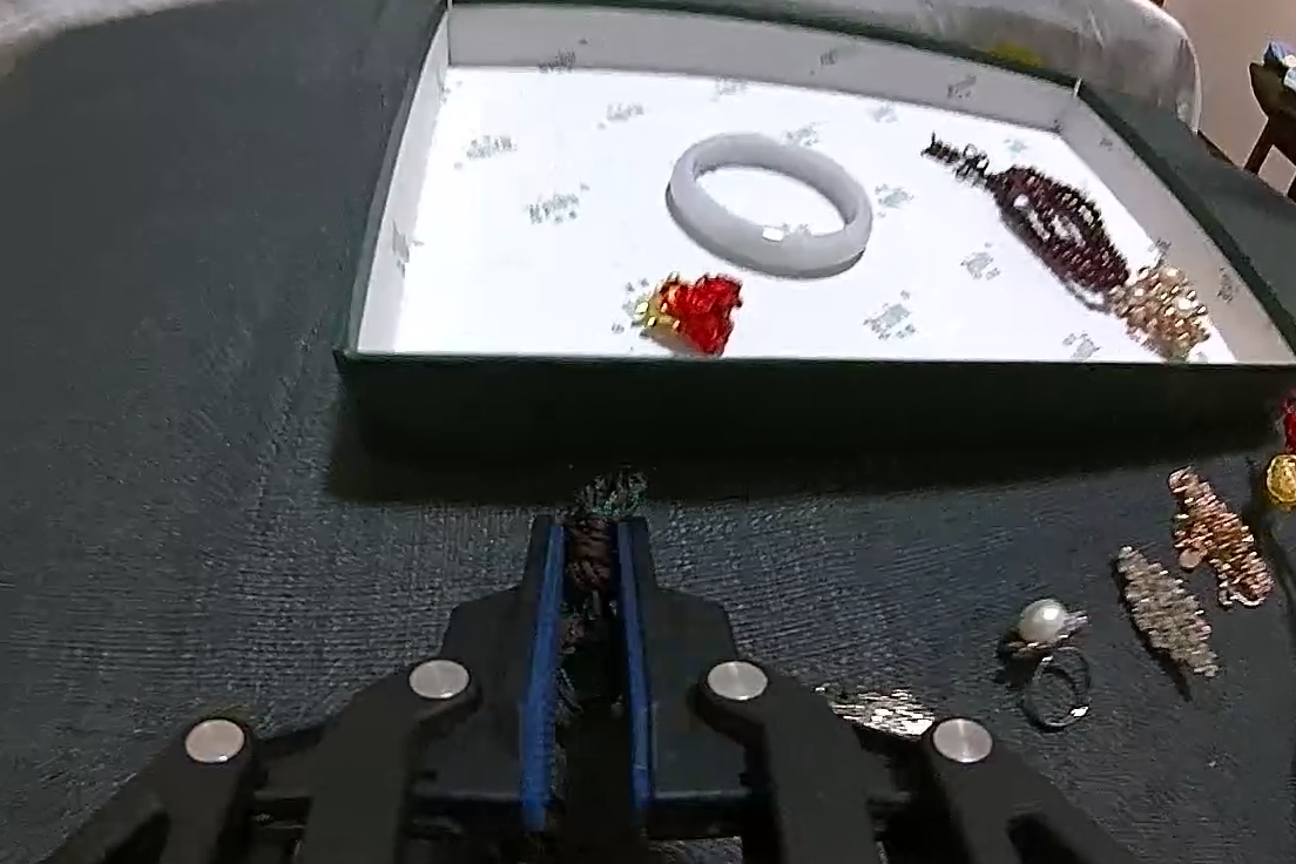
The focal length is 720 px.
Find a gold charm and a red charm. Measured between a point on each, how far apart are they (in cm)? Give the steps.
Gold charm: at (1156, 302), depth: about 20.9 cm
Red charm: at (694, 312), depth: about 18.1 cm
Gap across the image: about 18.6 cm
Depth gap = 20.9 - 18.1 = 2.8 cm
Distance = sqrt(gap across the image^2 + depth gap^2) = sqrt(18.6^2 + 2.8^2) = 18.8 cm
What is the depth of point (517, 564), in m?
0.14
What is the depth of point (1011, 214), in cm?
24.9
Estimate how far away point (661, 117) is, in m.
0.27
